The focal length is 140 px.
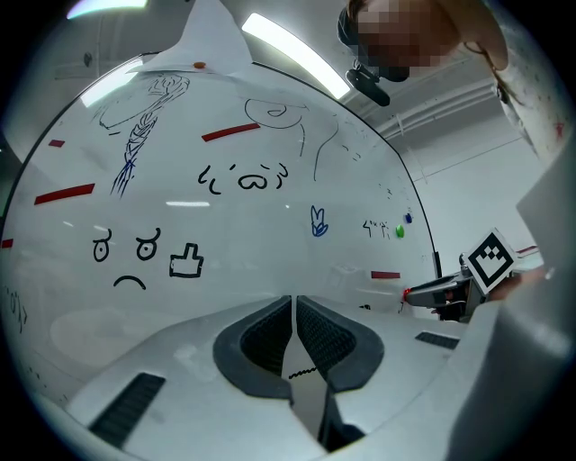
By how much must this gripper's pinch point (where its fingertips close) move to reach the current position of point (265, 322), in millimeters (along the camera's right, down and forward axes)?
(-23, 3, -37)

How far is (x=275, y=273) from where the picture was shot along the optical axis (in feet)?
0.38

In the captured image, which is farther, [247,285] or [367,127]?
[367,127]

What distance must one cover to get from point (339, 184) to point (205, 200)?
18.0 cm

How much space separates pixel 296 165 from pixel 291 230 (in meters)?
0.09

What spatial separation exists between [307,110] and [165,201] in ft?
1.03

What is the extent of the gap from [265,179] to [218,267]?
96 mm

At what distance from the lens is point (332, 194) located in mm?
180

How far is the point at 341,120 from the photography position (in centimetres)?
31.2

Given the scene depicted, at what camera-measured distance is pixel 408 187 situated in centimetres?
43.7

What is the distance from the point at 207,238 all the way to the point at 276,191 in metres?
0.08

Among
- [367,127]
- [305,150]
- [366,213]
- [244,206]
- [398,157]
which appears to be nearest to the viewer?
[244,206]

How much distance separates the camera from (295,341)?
11.2 cm

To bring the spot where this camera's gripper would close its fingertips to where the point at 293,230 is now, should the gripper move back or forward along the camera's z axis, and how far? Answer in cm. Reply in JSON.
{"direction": "forward", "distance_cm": 2.5}

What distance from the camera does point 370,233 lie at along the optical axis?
0.645 ft

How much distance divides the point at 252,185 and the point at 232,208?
3.3 centimetres

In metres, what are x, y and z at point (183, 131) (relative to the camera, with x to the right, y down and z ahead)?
(-0.118, -0.109, 0.107)

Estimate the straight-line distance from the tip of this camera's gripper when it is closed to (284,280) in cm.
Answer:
1.6

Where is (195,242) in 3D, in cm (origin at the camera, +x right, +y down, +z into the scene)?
(-7.2, 1.0, 9.2)

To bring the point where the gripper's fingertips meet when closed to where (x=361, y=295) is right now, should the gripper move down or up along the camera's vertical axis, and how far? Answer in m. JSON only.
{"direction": "down", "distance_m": 0.031}

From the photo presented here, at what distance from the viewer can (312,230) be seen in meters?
0.15

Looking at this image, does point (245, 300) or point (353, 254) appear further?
point (353, 254)

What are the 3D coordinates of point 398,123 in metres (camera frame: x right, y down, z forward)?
(1.446, -1.426, 1.245)

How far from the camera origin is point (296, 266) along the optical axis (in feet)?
0.41

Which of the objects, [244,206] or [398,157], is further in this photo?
[398,157]

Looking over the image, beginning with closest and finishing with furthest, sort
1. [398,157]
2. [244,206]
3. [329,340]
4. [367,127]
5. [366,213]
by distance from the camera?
[329,340]
[244,206]
[366,213]
[367,127]
[398,157]

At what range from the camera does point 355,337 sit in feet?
0.17
